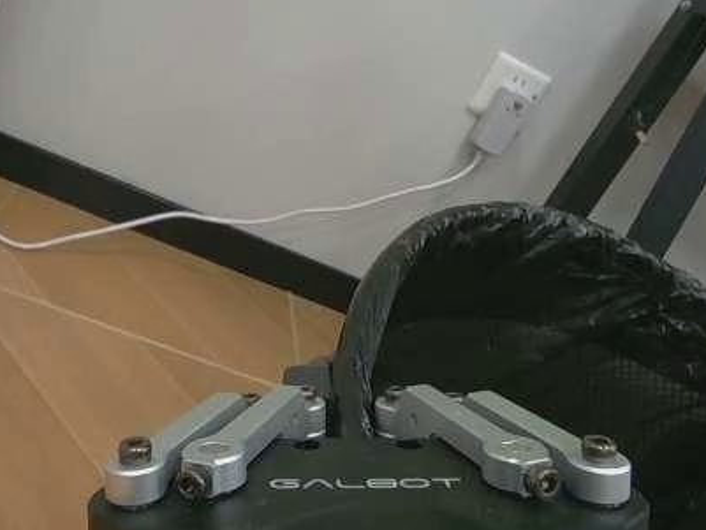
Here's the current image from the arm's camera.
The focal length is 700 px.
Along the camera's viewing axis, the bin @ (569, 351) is 29.9 centimeters out.
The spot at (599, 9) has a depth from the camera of 89.3 centimeters.
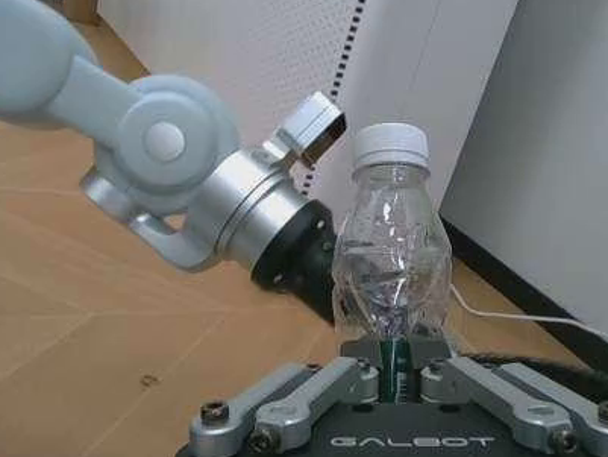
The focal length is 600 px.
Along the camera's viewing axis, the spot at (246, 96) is 116.0 centimeters out.
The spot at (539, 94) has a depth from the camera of 120.2 centimeters.
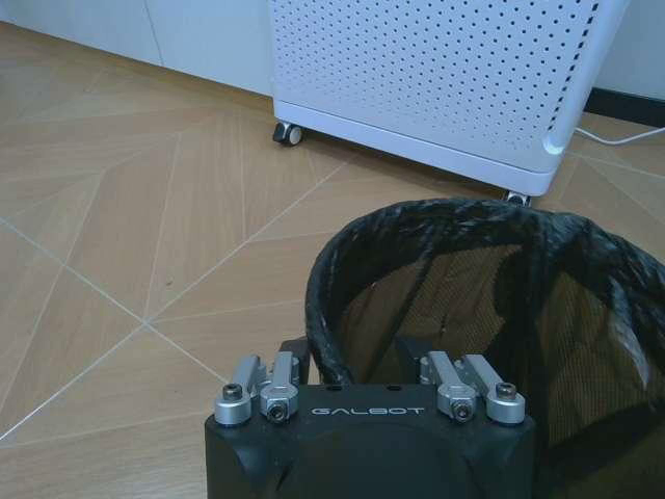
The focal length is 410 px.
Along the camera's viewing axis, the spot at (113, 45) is 114.9 centimeters out.
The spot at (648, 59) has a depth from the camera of 89.9 centimeters.
